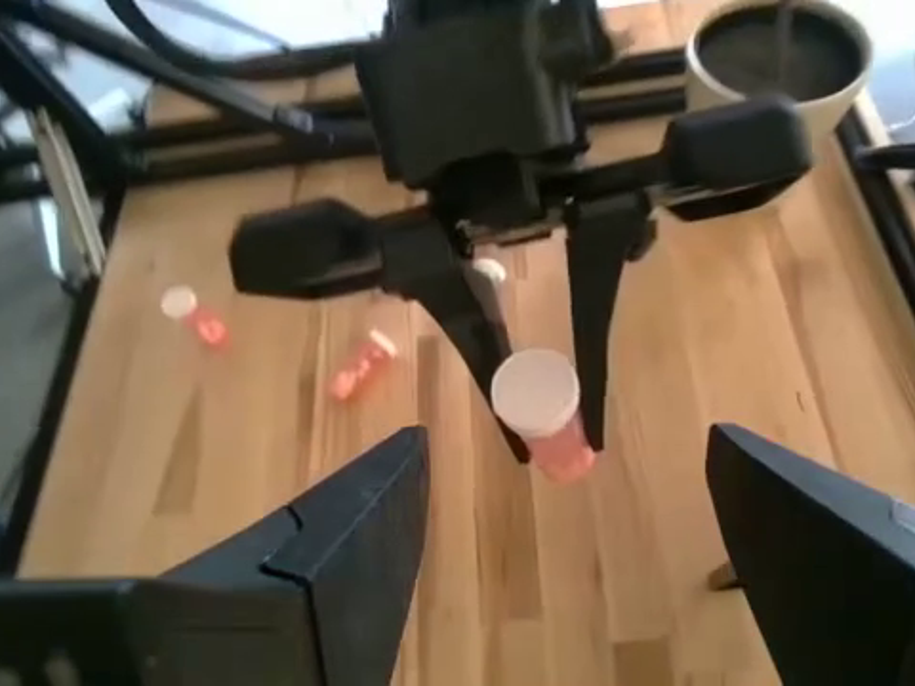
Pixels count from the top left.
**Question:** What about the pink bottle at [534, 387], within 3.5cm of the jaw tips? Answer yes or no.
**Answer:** no

